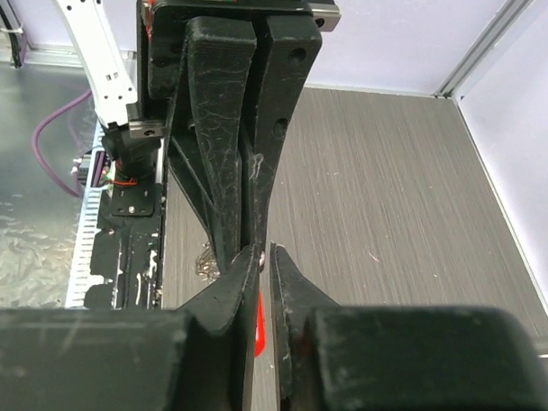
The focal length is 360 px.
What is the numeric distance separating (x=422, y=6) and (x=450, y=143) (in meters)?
0.308

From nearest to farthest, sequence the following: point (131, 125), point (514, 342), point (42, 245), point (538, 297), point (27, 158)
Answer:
point (514, 342) → point (131, 125) → point (42, 245) → point (27, 158) → point (538, 297)

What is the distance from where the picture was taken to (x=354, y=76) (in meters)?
0.882

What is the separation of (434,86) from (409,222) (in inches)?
18.03

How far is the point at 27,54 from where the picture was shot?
723 mm

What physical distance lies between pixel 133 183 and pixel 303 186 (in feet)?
1.036

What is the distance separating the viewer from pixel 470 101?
2.950 ft

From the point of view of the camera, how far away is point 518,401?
0.097ft

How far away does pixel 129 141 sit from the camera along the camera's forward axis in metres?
0.515

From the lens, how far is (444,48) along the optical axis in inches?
33.42

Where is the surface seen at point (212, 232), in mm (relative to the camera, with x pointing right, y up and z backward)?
(-33, -15, -190)

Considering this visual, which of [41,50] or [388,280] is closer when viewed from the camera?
[388,280]

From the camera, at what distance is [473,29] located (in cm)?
81.1

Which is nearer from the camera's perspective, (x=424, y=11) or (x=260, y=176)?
(x=260, y=176)

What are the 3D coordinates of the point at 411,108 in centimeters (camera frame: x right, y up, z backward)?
(34.0, 23.9, -87.9)

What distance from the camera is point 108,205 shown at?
0.598m

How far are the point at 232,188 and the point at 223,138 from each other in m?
0.024

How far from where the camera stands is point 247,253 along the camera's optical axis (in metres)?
0.130

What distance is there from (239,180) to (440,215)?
0.676 m

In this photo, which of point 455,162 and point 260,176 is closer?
point 260,176

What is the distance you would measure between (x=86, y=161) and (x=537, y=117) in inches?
34.80

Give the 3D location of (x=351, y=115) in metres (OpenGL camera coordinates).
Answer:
(0.181, 0.208, -0.824)

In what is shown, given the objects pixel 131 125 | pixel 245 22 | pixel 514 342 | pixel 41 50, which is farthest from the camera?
pixel 41 50
